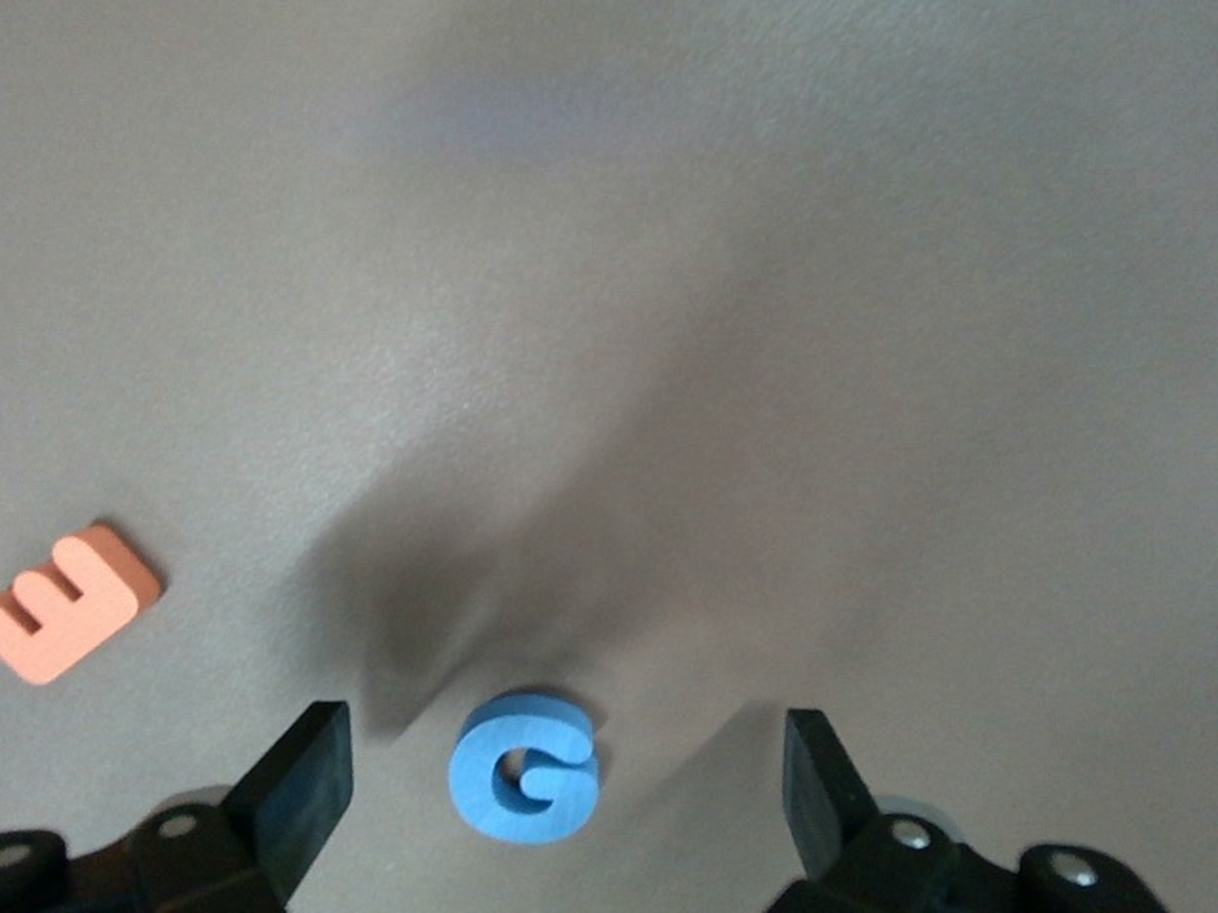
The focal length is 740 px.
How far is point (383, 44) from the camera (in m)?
0.127
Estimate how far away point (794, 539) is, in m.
0.149
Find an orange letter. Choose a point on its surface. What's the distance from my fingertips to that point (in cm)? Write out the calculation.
Where the fingertips would meet: pixel (568, 743), depth ≈ 16.4 cm
Orange letter: pixel (71, 602), depth ≈ 14.4 cm
Ahead = object depth − fingertip depth = 14.4 − 16.4 = -2.0 cm
Right of the fingertips ≈ -9.7 cm
Down from the fingertips ≈ -3.5 cm
Straight-line distance = √(ahead² + right² + down²) = √((-2.0)² + (-9.7)² + (-3.5)²) = 10.5 cm
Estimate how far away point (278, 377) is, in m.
0.140
